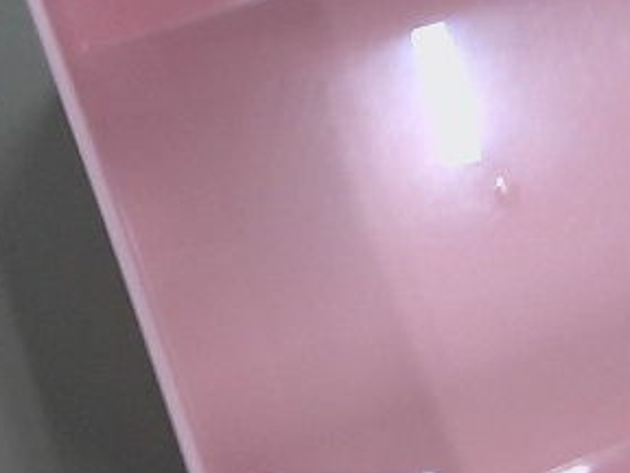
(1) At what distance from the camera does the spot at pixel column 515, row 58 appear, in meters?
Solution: Approximately 0.440 m
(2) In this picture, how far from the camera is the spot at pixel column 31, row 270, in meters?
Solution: Approximately 0.391 m
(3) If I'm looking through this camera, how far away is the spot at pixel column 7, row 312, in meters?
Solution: Approximately 0.386 m
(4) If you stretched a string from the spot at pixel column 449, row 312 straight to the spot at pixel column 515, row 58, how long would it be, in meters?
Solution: Approximately 0.113 m
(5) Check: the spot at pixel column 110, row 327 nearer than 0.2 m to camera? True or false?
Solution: False
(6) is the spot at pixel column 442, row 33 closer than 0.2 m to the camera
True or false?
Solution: False
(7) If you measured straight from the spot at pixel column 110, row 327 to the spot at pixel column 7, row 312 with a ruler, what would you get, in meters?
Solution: Approximately 0.039 m
